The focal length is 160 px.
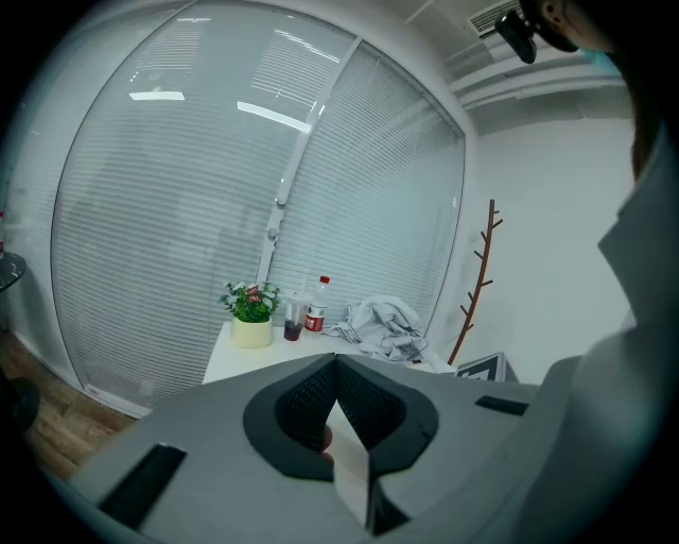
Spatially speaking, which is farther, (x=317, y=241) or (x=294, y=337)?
(x=317, y=241)

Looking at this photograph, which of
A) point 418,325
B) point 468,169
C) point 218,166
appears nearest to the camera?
point 218,166

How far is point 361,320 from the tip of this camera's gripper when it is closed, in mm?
519

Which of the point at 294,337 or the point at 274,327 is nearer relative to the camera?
the point at 294,337

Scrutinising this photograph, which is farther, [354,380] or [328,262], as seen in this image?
[328,262]

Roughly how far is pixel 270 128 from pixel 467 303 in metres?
1.551

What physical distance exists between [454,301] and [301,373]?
1.413 metres

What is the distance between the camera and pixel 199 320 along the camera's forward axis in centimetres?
43.8

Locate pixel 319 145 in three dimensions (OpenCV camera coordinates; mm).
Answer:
(-73, -474, 506)

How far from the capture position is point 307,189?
1.724 feet

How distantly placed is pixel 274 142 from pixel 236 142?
0.421ft

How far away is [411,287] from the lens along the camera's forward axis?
860 mm

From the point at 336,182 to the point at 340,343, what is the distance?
607mm

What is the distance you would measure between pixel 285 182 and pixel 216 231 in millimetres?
272

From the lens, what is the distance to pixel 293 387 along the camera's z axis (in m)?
0.061

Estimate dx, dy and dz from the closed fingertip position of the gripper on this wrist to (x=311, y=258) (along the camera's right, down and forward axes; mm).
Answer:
(-111, -101, 471)

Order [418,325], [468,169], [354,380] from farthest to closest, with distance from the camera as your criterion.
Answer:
[468,169]
[418,325]
[354,380]

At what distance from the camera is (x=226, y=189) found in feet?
1.352

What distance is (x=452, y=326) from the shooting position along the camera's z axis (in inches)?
42.93

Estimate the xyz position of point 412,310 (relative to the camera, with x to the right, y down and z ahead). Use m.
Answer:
(0.319, 0.172, 0.655)

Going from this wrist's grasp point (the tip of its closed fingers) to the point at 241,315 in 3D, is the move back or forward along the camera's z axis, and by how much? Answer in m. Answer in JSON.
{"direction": "forward", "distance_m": 0.267}

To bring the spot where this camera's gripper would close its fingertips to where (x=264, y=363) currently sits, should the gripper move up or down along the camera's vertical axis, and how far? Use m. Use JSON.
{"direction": "down", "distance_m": 0.176}

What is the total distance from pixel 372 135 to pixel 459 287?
1.203 meters

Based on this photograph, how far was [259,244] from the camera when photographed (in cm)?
49.0

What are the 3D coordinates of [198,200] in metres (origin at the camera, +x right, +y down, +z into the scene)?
(-0.439, -0.223, 0.381)

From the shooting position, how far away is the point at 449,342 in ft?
3.566

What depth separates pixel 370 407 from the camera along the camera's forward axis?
0.067 m
